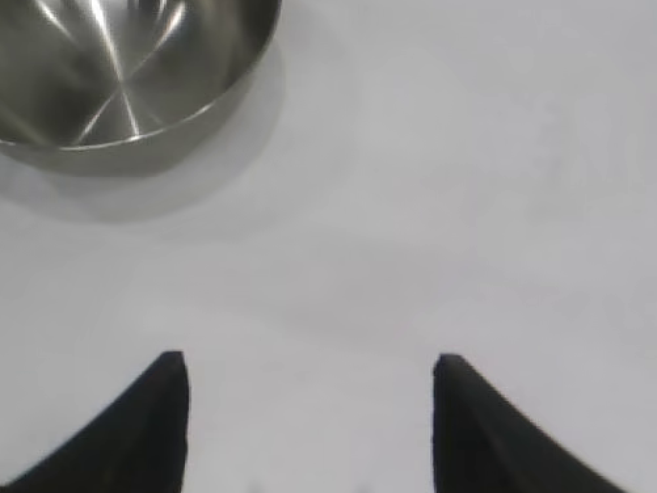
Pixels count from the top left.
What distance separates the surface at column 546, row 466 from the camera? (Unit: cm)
Approximately 8.7 centimeters.

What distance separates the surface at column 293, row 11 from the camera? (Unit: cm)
Approximately 47.1 centimeters.

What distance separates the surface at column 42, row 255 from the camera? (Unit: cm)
Approximately 37.2 centimeters.

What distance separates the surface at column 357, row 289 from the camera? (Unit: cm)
Approximately 37.3 centimeters.

